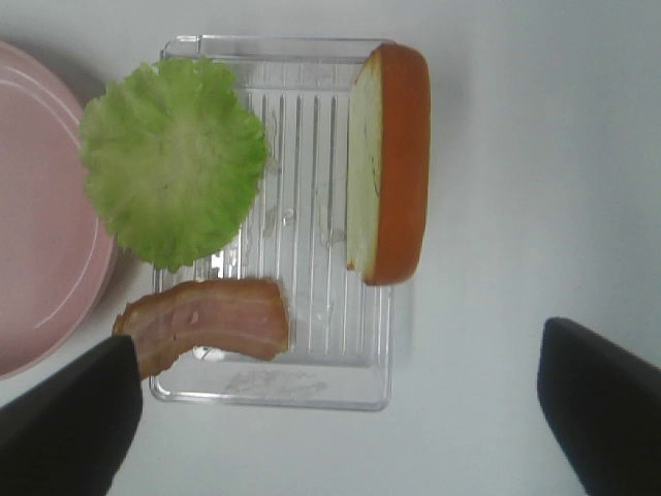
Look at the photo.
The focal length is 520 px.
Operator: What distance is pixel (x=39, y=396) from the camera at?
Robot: about 90 mm
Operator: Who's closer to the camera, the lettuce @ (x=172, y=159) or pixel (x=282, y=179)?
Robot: the lettuce @ (x=172, y=159)
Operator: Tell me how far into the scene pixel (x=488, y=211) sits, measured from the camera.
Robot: about 330 mm
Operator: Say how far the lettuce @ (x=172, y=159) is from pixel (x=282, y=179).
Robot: about 77 mm
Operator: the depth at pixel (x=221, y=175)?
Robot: about 316 mm
